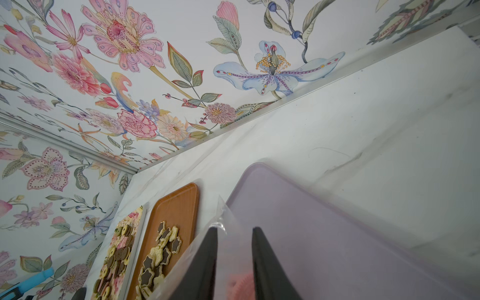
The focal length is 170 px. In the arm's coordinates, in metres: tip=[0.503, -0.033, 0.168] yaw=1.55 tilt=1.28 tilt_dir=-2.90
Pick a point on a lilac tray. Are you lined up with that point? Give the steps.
Lilac tray: at (337, 259)
Where the gripper would land if lowered vertically: (326, 270)
Gap right in the picture ~ 0.015 m
Gap up in the picture ~ 0.007 m
Picture right, in the arm's axes = (cos(yaw), sin(yaw)) = (cos(1.55), sin(1.55)) = (0.021, 1.000)
Picture up, in the arm's axes = (-sin(yaw), cos(yaw)) = (-1.000, 0.021)
Move = gap right * picture right + gap up * picture up = 0.015 * (0.021, 1.000) + 0.007 * (-1.000, 0.021) = (-0.007, 0.015) m
Goal = tip + move = (0.503, -0.033) + (-0.007, 0.015) = (0.496, -0.018) m
Distance to move = sqrt((-0.007)**2 + 0.015**2) = 0.017 m
Lined up (within 0.02 m)? 0.017 < 0.02, so yes
